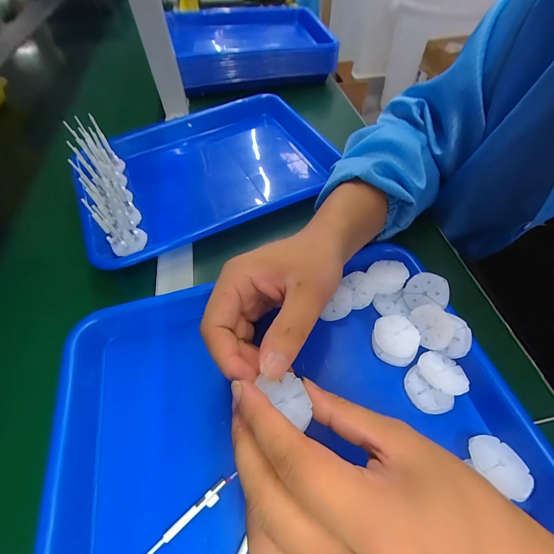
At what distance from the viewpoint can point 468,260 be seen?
1.090 ft

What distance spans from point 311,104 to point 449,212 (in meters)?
0.442

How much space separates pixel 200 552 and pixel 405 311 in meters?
0.242

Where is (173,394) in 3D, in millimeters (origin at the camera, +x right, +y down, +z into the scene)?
(-87, 100, 237)

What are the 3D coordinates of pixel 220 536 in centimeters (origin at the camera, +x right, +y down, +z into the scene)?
(-3.7, 17.3, 18.7)

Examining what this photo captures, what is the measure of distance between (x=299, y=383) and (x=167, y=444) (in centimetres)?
12.7

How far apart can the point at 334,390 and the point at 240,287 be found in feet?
0.446

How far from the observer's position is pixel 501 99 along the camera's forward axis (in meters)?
0.238

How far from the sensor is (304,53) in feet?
1.639

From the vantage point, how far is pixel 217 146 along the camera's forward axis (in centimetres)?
45.3

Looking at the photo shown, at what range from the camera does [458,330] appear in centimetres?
23.1

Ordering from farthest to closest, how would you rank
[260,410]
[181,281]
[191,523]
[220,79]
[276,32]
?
[276,32]
[220,79]
[181,281]
[191,523]
[260,410]

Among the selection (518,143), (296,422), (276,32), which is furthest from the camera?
(276,32)

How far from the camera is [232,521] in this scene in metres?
0.190

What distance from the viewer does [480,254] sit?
31.2 centimetres

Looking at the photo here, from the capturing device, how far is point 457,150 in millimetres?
278

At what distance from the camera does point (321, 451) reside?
0.125 metres

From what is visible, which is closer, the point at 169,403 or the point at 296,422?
the point at 296,422

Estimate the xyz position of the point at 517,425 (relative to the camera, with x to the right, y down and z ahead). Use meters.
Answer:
(0.180, 0.112, 0.211)

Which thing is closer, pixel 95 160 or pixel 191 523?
pixel 191 523

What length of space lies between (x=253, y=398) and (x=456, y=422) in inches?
7.19

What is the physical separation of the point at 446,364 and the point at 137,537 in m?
0.260

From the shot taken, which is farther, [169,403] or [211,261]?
[211,261]
